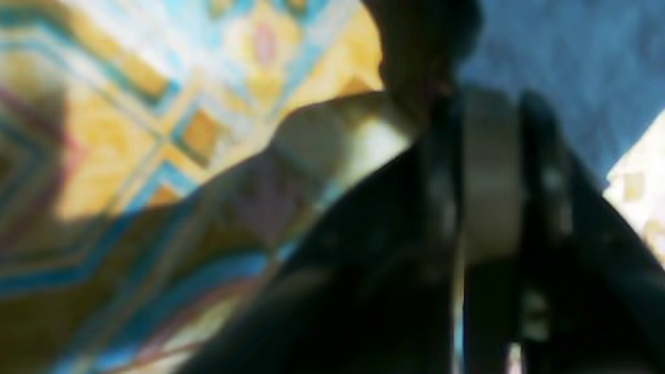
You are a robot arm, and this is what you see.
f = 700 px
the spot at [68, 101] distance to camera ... 4.2 inches
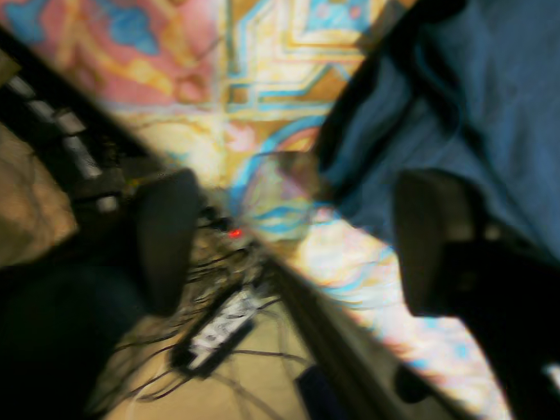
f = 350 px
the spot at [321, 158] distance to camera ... 5.9 inches
